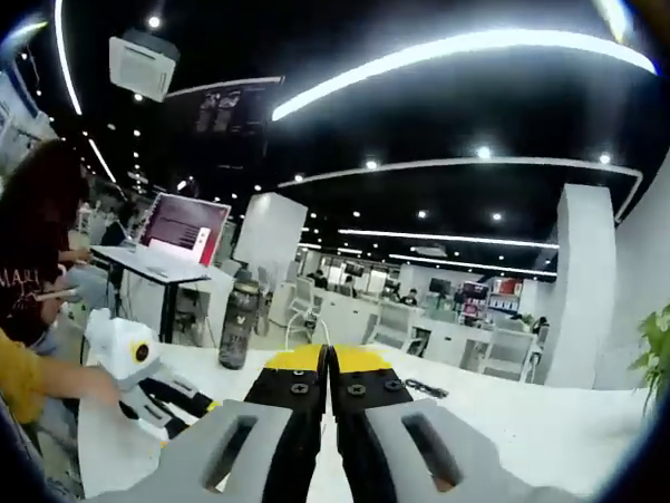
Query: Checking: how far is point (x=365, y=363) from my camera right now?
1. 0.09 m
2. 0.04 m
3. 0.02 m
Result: 1
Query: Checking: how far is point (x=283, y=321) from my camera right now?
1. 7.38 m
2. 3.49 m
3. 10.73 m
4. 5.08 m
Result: 2
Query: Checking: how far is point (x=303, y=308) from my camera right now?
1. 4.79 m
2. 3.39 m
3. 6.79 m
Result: 2
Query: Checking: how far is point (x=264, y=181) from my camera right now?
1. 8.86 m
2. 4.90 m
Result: 2
